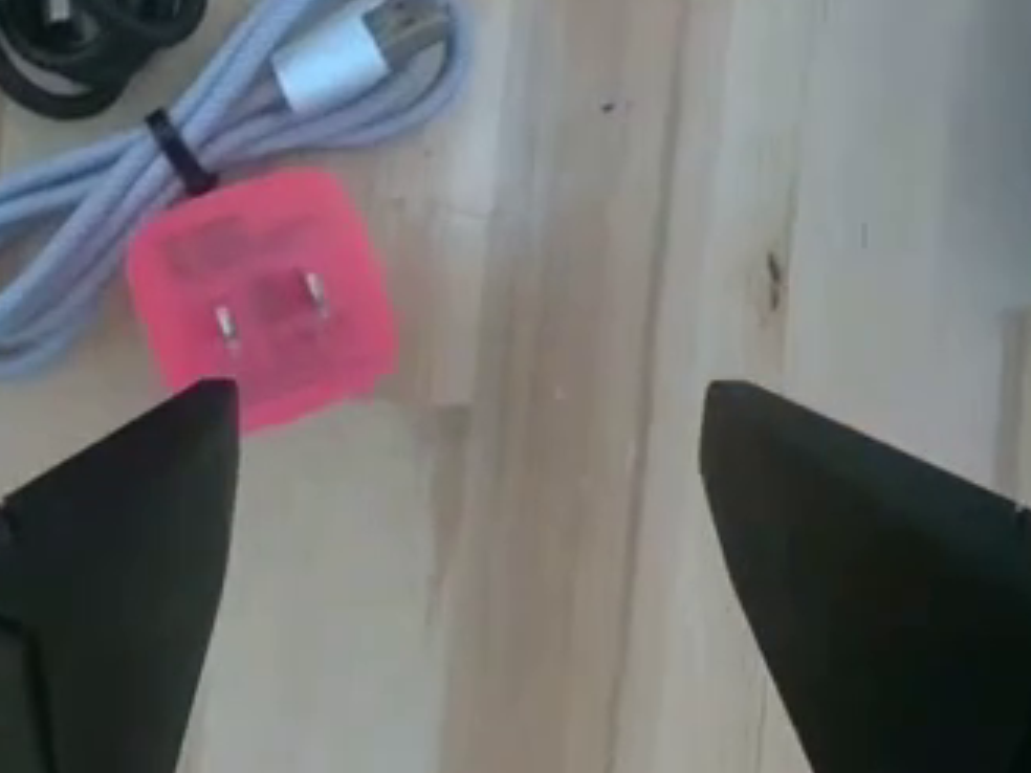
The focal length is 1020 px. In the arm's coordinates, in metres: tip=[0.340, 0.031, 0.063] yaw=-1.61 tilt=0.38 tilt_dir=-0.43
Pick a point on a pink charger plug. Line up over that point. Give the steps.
Pink charger plug: pixel (256, 309)
Going straight down, the gripper lands at: (408, 368)
Error right in the image: about -0.021 m
Error up in the image: about 0.009 m
Image right, in the arm's axes = (cos(yaw), sin(yaw)) = (cos(-1.61), sin(-1.61)) = (-0.039, -0.999)
Image up, in the arm's axes = (-sin(yaw), cos(yaw)) = (0.999, -0.039)
Move = error right * image right + error up * image up = -0.021 * (-0.039, -0.999) + 0.009 * (0.999, -0.039) = (0.010, 0.021) m
New position = tip + move = (0.340, 0.031) + (0.010, 0.021) = (0.350, 0.052) m
Length of the move = sqrt(0.010^2 + 0.021^2) = 0.023 m
Lined up before the move (within 0.02 m)? 0.023 >= 0.02, so no
